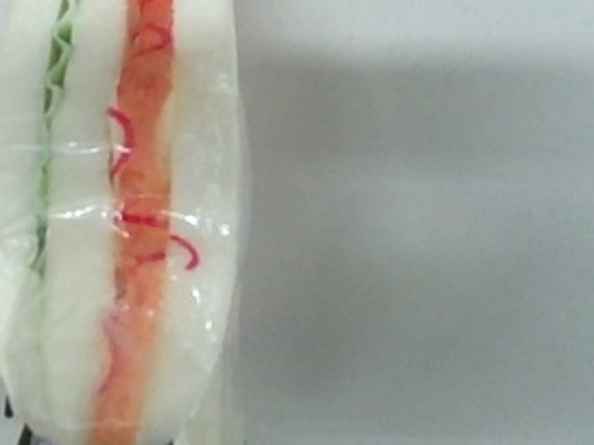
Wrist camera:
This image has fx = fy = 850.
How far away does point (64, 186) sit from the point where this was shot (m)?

0.147 meters

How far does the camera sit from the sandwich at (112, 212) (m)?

0.145 meters

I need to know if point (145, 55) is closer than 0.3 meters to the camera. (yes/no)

Yes

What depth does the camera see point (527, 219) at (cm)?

27.6 centimeters

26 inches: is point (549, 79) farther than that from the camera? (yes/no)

No

